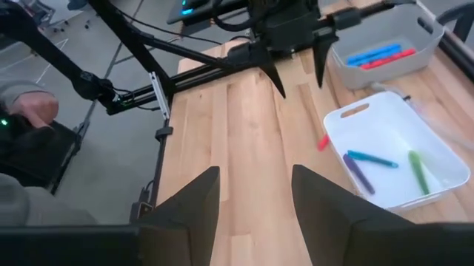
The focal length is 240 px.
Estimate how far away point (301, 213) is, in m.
0.094
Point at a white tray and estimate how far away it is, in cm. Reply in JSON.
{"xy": [384, 131], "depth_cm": 48.0}
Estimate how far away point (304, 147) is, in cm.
53.3
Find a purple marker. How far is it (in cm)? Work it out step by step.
Location: (349, 162)
Opposite edges: (344, 155), (374, 193)
Size in pixels = sqrt((374 - 344)^2 + (193 - 155)^2) = 48 px
Physical size ≈ 8.8 cm
Depth = focal length * physical size / size in pixels = 240 * 8.8 / 48 = 44.0 cm
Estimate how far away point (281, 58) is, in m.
0.721
